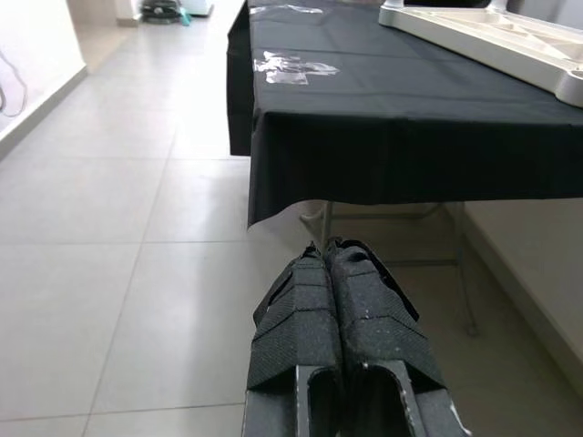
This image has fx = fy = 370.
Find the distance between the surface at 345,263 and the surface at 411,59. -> 646 mm
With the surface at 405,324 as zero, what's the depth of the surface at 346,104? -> 367 mm
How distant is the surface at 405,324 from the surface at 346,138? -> 372 mm
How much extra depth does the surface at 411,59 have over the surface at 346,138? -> 212 mm
